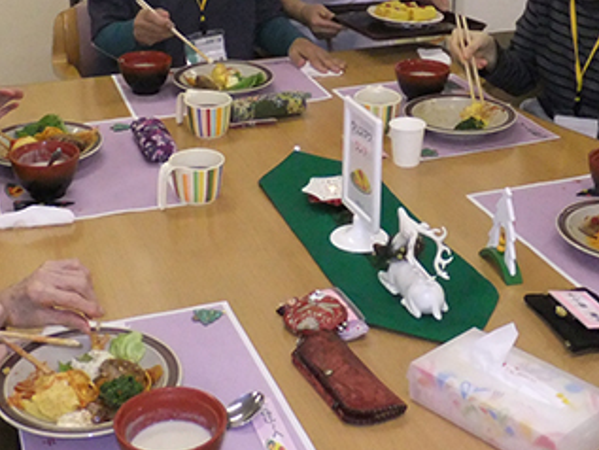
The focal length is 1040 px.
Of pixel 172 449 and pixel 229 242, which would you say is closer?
pixel 172 449

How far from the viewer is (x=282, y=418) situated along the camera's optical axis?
133 centimetres

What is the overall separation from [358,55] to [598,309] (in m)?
1.48

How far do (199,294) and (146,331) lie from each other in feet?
0.45

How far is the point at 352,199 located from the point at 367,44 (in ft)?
5.15

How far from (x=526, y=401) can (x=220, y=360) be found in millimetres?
420

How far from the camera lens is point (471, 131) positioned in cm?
221

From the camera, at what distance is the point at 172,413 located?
1.27 m

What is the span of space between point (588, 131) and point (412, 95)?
1.35 feet

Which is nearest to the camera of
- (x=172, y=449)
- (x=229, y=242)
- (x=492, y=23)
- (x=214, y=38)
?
(x=172, y=449)

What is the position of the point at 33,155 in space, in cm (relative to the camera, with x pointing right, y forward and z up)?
(-50, 194, 13)

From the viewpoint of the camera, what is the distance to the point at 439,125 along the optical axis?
2279 mm

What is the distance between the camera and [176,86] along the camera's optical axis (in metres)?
2.55

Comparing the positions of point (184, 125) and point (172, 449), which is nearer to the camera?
point (172, 449)

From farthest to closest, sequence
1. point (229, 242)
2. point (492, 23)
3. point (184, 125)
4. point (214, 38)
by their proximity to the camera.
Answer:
1. point (492, 23)
2. point (214, 38)
3. point (184, 125)
4. point (229, 242)

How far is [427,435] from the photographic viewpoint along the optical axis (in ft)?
4.30

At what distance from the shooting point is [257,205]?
192 cm

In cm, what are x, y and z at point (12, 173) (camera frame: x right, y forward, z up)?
(-58, 209, 11)

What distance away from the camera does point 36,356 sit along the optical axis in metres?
1.46

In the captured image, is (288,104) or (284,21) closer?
(288,104)

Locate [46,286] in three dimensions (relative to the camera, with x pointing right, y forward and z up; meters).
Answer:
(-0.37, 1.53, -0.09)

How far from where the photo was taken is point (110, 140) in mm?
2248

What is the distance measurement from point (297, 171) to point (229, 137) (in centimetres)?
28
